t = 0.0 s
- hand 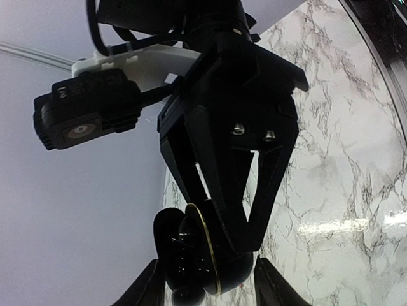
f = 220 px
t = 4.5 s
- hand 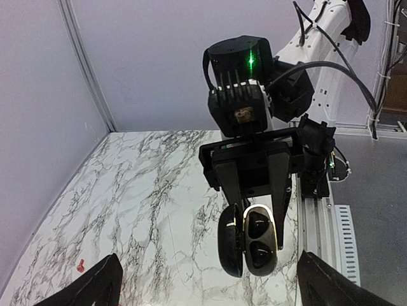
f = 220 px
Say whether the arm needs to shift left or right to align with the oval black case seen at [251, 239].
Right
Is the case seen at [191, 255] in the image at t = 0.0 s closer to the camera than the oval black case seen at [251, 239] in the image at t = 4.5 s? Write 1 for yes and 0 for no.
1
